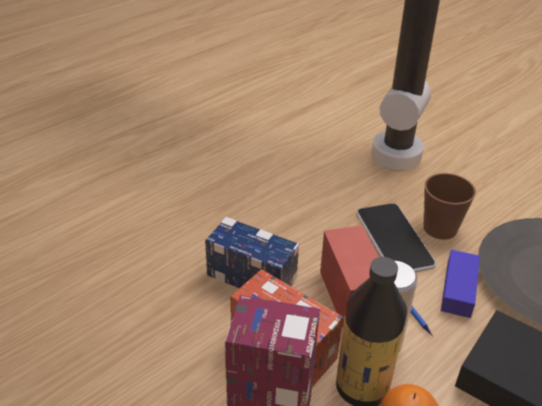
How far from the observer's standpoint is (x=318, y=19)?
170.4 cm

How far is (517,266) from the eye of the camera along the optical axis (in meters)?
1.015

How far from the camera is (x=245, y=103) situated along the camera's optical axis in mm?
1375

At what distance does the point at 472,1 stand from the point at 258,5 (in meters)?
0.588

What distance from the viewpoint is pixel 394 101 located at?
112.7cm

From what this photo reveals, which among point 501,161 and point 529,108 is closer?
point 501,161

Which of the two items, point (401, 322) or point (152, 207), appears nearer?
point (401, 322)

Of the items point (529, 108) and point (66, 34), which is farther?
point (66, 34)

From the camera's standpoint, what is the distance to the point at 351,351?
0.769 m

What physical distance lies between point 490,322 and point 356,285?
0.607ft

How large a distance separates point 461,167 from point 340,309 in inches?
17.49

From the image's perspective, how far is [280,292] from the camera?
85.2 cm

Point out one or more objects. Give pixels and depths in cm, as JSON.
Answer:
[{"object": "cup", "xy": [445, 213], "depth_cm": 102.0}]

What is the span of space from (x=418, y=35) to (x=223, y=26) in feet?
2.369

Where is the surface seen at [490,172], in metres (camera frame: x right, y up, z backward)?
(0.400, 0.055, -1.207)

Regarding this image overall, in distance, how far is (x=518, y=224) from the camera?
107.1cm

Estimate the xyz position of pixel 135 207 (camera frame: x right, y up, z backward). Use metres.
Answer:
(-0.226, -0.008, -1.108)

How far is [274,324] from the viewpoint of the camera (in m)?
0.704
